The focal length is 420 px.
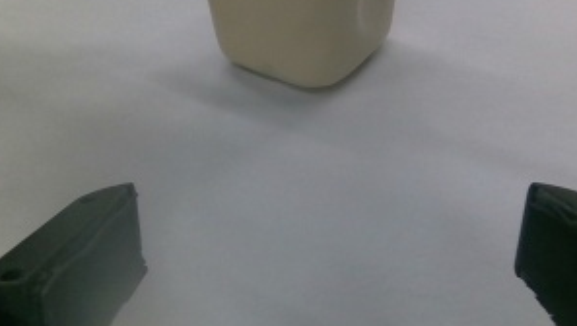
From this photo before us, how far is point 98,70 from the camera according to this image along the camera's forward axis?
0.823 ft

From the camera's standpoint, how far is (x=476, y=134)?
19.1 centimetres

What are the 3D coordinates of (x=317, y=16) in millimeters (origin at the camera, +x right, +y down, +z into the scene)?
(13, -64, 186)

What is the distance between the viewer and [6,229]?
170 mm

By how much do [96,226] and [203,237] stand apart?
0.287ft

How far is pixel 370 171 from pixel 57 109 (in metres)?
0.168

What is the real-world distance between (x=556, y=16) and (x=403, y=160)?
0.164 meters

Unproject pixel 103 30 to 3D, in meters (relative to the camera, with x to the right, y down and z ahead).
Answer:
(-0.125, -0.090, 0.287)

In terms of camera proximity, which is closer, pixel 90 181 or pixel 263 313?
pixel 263 313

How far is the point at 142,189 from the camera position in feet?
0.594

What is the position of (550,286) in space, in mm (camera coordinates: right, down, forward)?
(48, 22, 76)

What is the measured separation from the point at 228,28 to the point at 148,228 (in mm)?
111

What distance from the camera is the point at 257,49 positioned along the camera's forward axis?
21.4 cm

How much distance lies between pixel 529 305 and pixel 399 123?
0.096 meters

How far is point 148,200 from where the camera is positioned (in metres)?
0.176

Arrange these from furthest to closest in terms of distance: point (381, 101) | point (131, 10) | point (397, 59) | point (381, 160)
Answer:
point (131, 10)
point (397, 59)
point (381, 101)
point (381, 160)

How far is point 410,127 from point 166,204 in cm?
11.5

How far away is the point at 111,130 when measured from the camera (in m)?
0.210

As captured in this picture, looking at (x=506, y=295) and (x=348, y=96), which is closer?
(x=506, y=295)

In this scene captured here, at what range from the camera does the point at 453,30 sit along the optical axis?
10.06 inches

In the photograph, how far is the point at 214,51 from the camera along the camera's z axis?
10.09 inches

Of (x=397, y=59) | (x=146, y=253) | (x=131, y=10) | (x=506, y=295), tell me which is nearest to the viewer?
(x=506, y=295)

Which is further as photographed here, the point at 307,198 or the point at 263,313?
the point at 307,198
